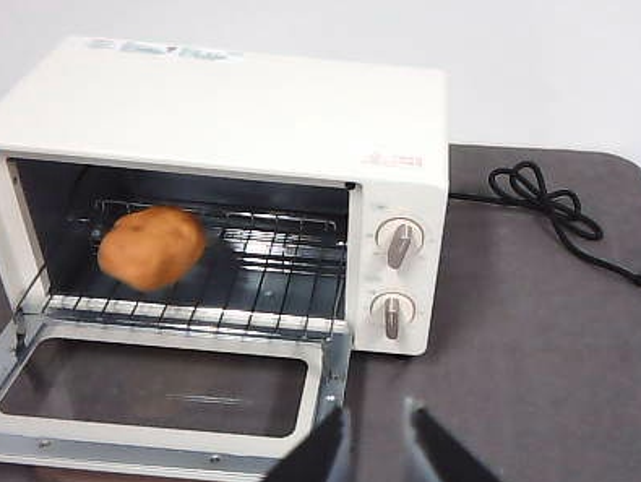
<question>What's the range from the camera to the point at (163, 101)?</question>
<answer>From where the picture was taken, the point at (163, 101) is about 623 millimeters away.</answer>
<question>Need depth of the point at (8, 205) from the camera.</question>
<answer>The estimated depth of the point at (8, 205) from the camera is 596 millimeters.</answer>
<question>What's the distance to the point at (593, 245) from the camera position?</question>
<answer>The point at (593, 245) has a depth from the camera of 833 millimeters.</answer>
<question>How far off is the point at (362, 348) from whoever took this picture?</question>
<answer>Seen from the camera, the point at (362, 348) lies at a depth of 648 millimeters.</answer>
<question>Which is the far one, the point at (335, 242) or the point at (369, 211)?</question>
<answer>Between the point at (369, 211) and the point at (335, 242), the one that lies farther from the camera is the point at (335, 242).</answer>
